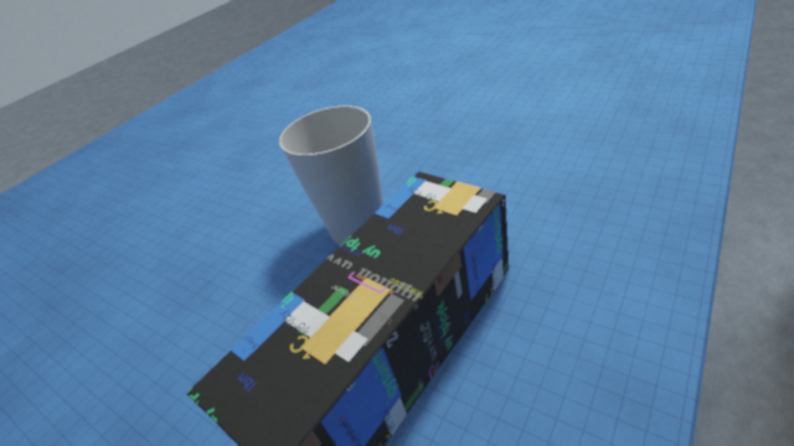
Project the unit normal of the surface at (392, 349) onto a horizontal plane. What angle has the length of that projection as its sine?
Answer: ~90°
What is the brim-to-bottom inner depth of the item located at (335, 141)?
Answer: ~8.5 cm
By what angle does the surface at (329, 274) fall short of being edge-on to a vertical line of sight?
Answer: ~90°
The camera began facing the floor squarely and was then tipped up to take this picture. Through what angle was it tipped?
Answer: ~50°
